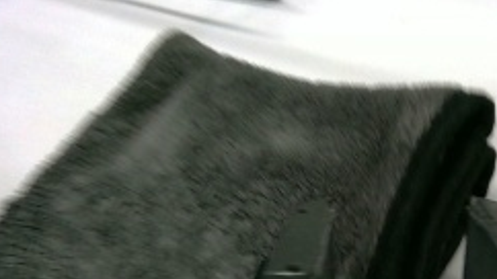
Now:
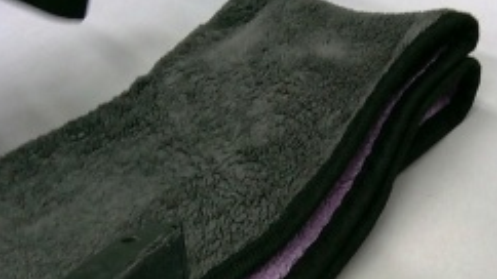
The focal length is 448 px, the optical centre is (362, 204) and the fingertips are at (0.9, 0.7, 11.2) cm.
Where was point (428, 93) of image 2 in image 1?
[447, 212]
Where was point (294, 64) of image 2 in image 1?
[246, 169]
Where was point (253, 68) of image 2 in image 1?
[188, 181]
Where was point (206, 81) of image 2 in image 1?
[121, 207]
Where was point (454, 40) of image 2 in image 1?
[469, 130]
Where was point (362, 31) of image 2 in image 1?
[326, 111]
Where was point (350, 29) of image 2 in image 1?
[308, 108]
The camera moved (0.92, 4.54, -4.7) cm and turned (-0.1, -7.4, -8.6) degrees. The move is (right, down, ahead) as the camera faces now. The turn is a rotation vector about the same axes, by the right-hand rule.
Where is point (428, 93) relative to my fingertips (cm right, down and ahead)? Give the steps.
In image 1: (447, 212)
Lens distortion: small
Without the rotation = (447, 212) rotated by (0.1, 7.4, 8.6) degrees = (506, 229)
Shift in y = 229 − 93 = 136 px
Pixels from centre = 229 − 204 = 25 px
Depth = (focal length × move down − pixels from centre × move ahead) / shift = (448 × 4.54 − 25 × (-4.7)) / 136 = (2033.92 − (-117.5)) / 136 = 2151.42 / 136 = 15.8 cm
Right of the camera = (x − centre x) × depth / focal length = (428 − 362) × 15.8 / 448 = 2.3 cm
Down from the camera = (y − centre y) × depth / focal length = (93 − 204) × 15.8 / 448 = -3.9 cm
From the fingertips = (right, down, depth) − fingertips = (2.3, -3.9, 15.8) − (0.9, 0.7, 11.2) = (1.4, -4.6, 4.6) cm
Would the fingertips close on that exact spot? no
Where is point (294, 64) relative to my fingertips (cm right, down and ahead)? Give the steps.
In image 1: (246, 169)
Lens distortion: small
Without the rotation = (246, 169) rotated by (0.1, 7.4, 8.6) degrees = (312, 157)
Shift in y = 157 − 64 = 93 px
Pixels from centre = 157 − 204 = -47 px
Depth = (focal length × move down − pixels from centre × move ahead) / shift = (448 × 4.54 − (-47) × (-4.7)) / 93 = (2033.92 − 220.9) / 93 = 1813.02 / 93 = 19.5 cm
Right of the camera = (x − centre x) × depth / focal length = (294 − 362) × 19.5 / 448 = -3.0 cm
Down from the camera = (y − centre y) × depth / focal length = (64 − 204) × 19.5 / 448 = -6.1 cm
From the fingertips = (right, down, depth) − fingertips = (-3.0, -6.1, 19.5) − (0.9, 0.7, 11.2) = (-3.9, -6.8, 8.3) cm
Would the fingertips close on that exact spot? no
